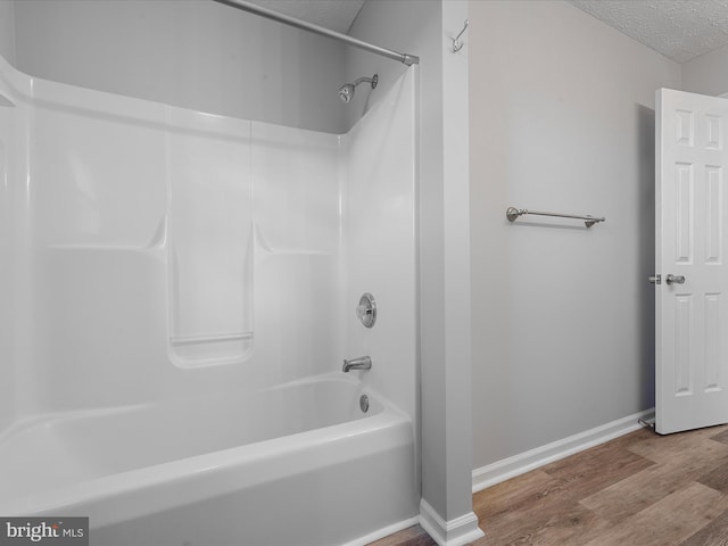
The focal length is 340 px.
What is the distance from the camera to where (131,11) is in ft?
5.36

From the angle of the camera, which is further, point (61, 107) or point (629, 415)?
point (629, 415)

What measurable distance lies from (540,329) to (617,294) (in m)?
0.70

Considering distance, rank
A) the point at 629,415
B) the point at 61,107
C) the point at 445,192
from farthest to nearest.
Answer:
the point at 629,415
the point at 61,107
the point at 445,192

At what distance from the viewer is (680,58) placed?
237cm

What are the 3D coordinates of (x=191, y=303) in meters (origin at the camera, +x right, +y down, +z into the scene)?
(-0.87, 0.15, 1.73)

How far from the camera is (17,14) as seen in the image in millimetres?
1436

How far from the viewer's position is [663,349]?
204cm

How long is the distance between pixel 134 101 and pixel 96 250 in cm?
72

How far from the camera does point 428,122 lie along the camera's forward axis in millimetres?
1323

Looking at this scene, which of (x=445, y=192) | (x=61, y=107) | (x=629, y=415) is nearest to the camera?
(x=445, y=192)

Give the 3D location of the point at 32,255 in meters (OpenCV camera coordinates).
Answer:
(-1.39, -0.07, 1.43)

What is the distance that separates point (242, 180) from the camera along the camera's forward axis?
1849 mm

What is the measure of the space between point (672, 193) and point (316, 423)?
2.51m

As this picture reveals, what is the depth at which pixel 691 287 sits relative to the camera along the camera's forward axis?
2.09 m

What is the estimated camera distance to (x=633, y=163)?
7.04ft

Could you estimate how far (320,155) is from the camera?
2047 millimetres

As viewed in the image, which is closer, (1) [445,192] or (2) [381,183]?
(1) [445,192]

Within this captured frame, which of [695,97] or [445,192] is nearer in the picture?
[445,192]

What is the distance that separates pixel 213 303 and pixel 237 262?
0.80ft

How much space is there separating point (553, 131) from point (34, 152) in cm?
243

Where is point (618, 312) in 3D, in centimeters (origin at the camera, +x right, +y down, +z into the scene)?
(153, 24, 207)

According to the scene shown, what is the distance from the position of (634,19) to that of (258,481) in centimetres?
300
